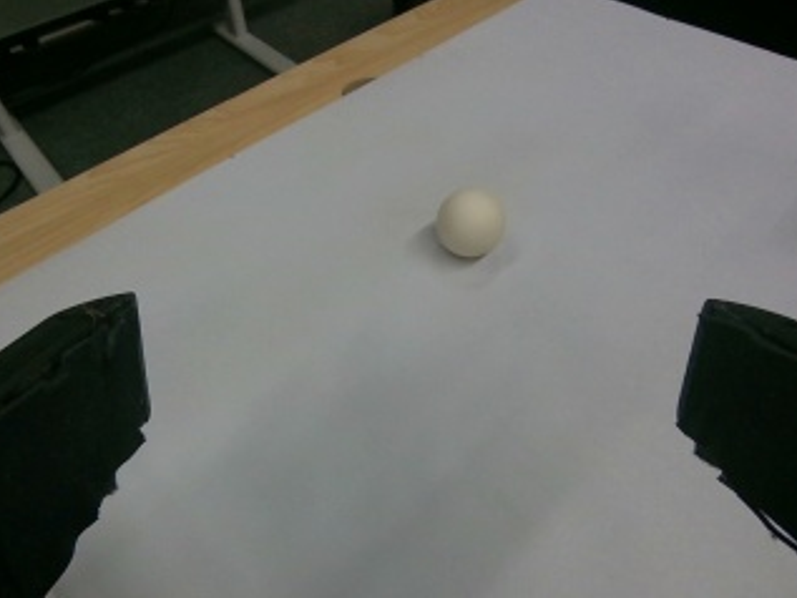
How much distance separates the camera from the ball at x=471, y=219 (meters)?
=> Approximately 0.307 meters.
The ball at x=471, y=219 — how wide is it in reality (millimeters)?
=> Looks like 39 millimeters.
